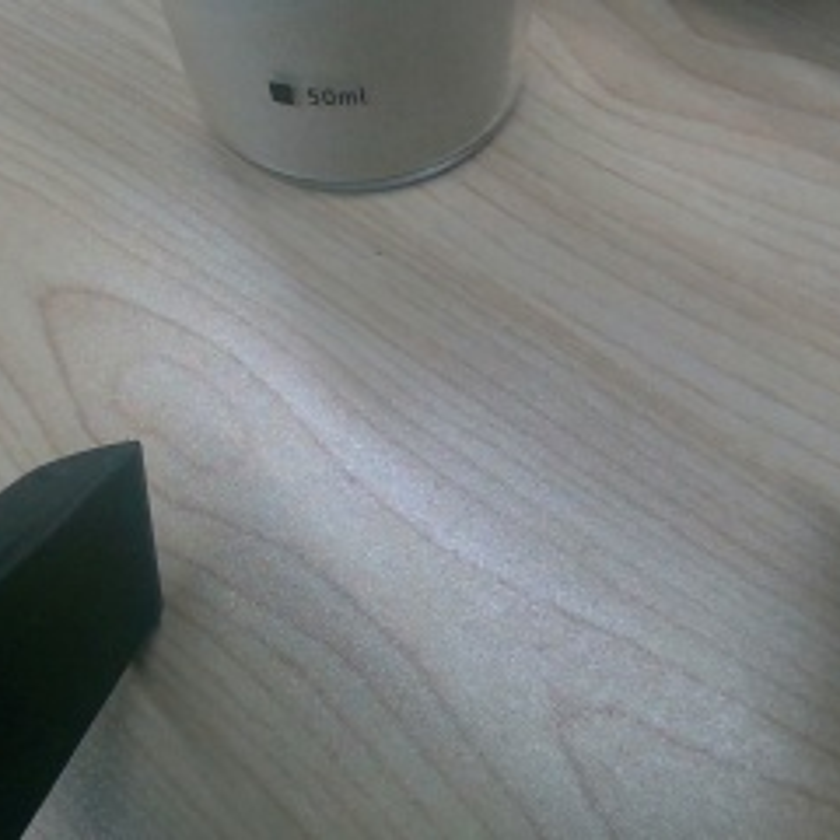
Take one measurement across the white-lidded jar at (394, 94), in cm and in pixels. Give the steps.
True size ≈ 5.3 cm
Endpoints: (197, 94), (516, 94)
Size in the image = 516 - 197 = 319 px
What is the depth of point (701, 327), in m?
0.114
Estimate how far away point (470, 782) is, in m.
0.085
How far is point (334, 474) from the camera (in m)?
0.104
